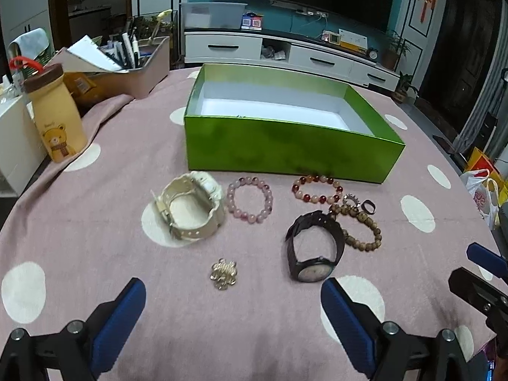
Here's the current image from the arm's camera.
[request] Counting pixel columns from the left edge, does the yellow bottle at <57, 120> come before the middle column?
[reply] Yes
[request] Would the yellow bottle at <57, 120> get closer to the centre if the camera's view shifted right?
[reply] No
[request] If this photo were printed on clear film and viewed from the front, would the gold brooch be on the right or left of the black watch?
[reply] Left
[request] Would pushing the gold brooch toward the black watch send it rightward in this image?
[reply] Yes
